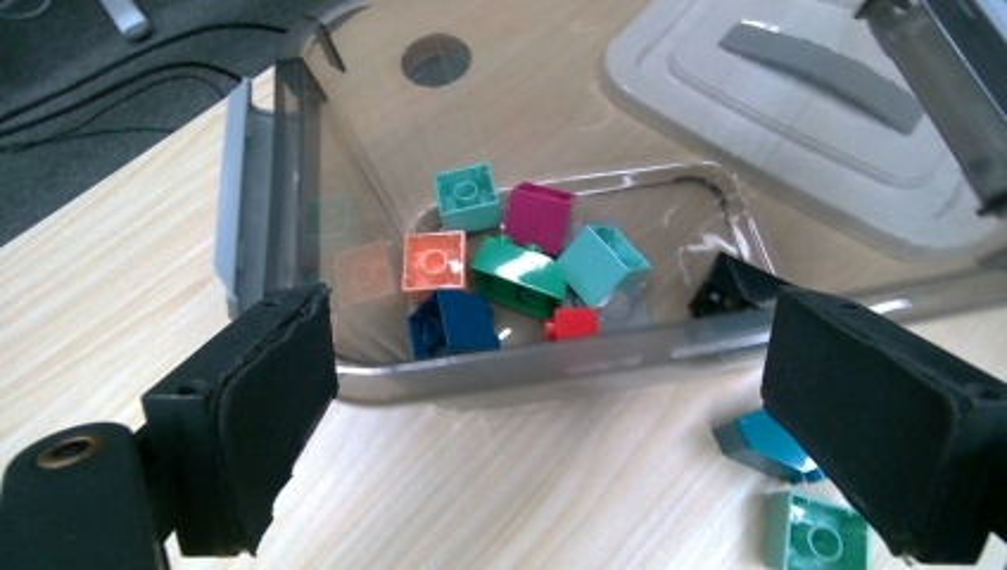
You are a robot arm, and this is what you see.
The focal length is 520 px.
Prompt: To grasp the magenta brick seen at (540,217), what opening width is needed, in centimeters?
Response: About 3.3 centimeters

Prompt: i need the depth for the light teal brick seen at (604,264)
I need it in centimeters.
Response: About 24.5 centimeters

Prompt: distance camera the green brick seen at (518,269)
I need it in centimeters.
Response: About 25.2 centimeters

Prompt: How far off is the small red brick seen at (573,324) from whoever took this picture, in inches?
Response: About 9.3 inches

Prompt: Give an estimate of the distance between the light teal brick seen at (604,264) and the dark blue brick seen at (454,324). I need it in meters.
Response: About 0.076 meters

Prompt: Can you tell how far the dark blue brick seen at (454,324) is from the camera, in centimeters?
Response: About 24.3 centimeters

